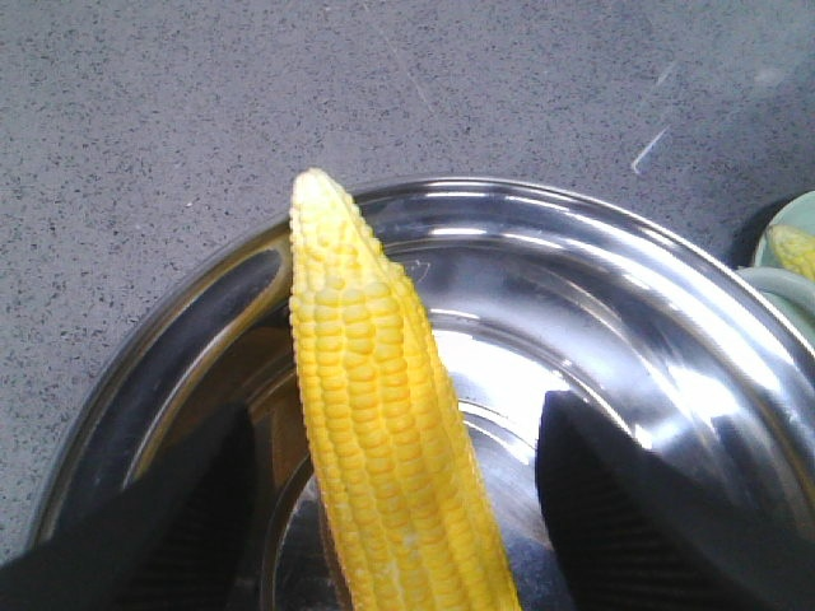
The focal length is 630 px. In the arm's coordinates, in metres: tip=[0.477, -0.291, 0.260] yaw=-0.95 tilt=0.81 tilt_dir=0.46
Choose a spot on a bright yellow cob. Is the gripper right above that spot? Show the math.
Bright yellow cob: pixel (411, 521)
Spot straight below the gripper: (366, 459)
Error right in the picture ≈ 0.012 m
Error up in the picture ≈ -0.013 m
Picture right, in the arm's axes = (cos(yaw), sin(yaw)) = (cos(-0.95), sin(-0.95)) = (0.582, -0.813)
Picture up, in the arm's axes = (-sin(yaw), cos(yaw)) = (0.813, 0.582)
Move = error right × picture right + error up × picture up = 0.012 × (0.582, -0.813) + (-0.013) × (0.813, 0.582) = (-0.004, -0.017) m
Target = tip + move = (0.477, -0.291) + (-0.004, -0.017) = (0.473, -0.308) m
Distance to move = √((-0.004)² + (-0.017)²) = 0.017 m
Lined up (within 0.02 m)? 0.017 < 0.02, so yes
